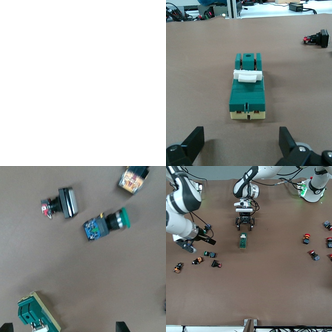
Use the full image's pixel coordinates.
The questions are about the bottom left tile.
Moving straight along its axis, the tool tip reaches the level of the switch @ column 38, row 317 after 206 millimetres.
Laterally, the switch @ column 38, row 317 lies away from the gripper tips by 70 millimetres to the left.
